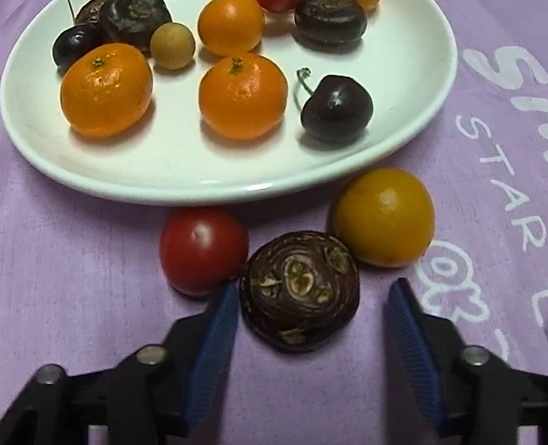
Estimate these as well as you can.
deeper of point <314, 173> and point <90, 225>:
Point <90, 225>.
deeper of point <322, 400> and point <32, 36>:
Point <32, 36>.
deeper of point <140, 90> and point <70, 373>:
Point <140, 90>.
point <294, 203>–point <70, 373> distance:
4.4 inches.
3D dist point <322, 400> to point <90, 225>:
4.5 inches.
